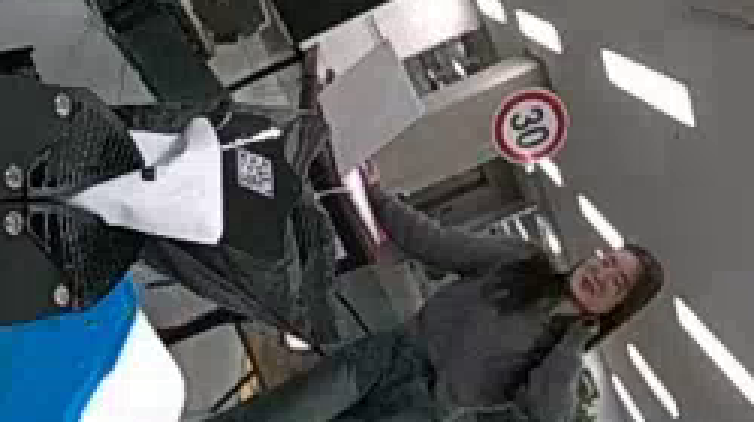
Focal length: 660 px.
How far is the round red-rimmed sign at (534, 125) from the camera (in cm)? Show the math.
Real size ~ 43.7 cm
Opposite edges: (493, 125), (568, 125)
Apparent size = 568 - 493 = 75 px
Depth = focal length * real size / apparent size = 660 * 43.7 / 75 = 384.6 cm
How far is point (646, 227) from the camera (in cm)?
515.7
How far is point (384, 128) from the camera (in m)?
1.48
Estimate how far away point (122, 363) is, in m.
0.74
